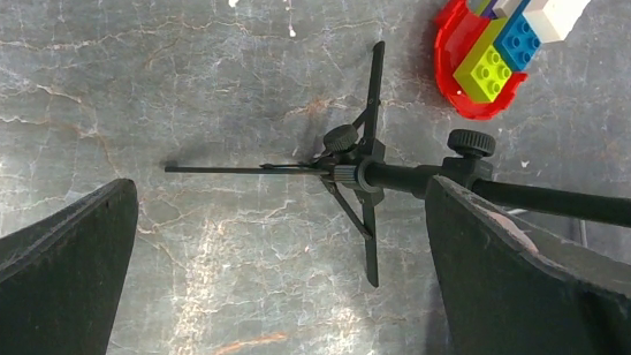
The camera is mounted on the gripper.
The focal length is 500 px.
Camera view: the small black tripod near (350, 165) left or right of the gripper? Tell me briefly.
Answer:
The answer is right.
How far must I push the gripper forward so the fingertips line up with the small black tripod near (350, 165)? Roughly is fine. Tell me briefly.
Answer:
Approx. 92 millimetres.
